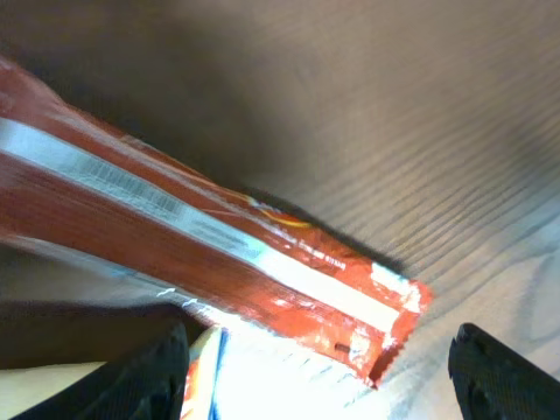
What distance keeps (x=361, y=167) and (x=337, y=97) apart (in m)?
0.030

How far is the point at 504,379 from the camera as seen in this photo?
66 mm

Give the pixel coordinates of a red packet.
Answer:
[211, 239]

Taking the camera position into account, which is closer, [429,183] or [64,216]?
[64,216]

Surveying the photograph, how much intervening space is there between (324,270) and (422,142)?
73 mm

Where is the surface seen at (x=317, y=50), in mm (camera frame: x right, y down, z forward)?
(15, -62, 148)

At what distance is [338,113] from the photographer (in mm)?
152

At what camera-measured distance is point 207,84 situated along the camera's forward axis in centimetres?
13.6

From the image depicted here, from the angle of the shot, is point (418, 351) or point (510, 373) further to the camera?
point (418, 351)

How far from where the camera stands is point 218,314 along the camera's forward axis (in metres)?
0.140

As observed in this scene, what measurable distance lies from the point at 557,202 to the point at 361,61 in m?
0.140

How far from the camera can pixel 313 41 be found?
147 millimetres

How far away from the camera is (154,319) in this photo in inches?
5.36

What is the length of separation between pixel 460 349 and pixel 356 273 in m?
0.071

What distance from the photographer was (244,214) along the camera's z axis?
0.458ft

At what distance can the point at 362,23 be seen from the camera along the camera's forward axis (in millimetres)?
153

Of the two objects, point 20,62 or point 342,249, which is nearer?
point 20,62

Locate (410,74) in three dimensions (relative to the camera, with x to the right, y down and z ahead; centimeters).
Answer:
(5.7, -6.0, 16.1)
